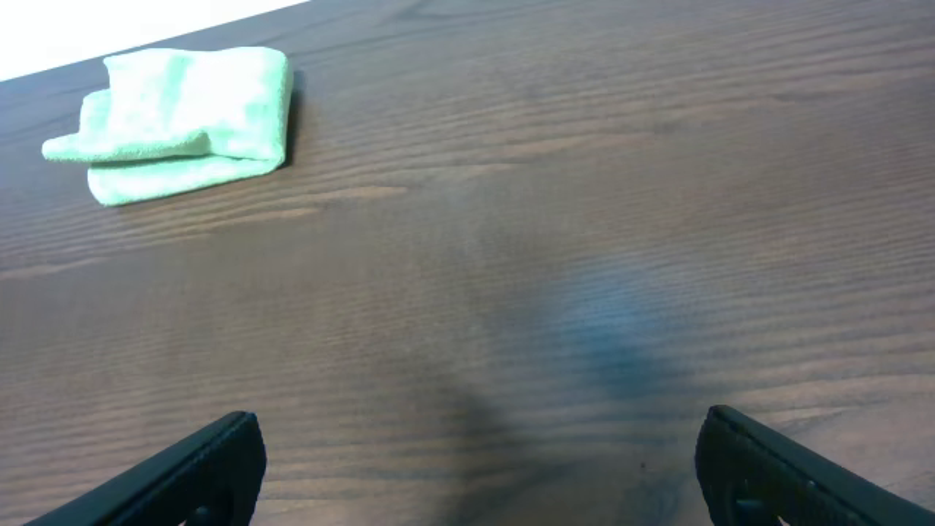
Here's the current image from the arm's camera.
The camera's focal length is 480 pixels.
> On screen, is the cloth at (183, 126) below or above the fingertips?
above
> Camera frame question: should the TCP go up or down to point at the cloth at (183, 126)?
up
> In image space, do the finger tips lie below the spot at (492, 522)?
no
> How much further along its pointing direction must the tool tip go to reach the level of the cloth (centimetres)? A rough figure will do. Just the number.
28
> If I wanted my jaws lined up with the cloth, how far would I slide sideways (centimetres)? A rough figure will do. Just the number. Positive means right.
-21
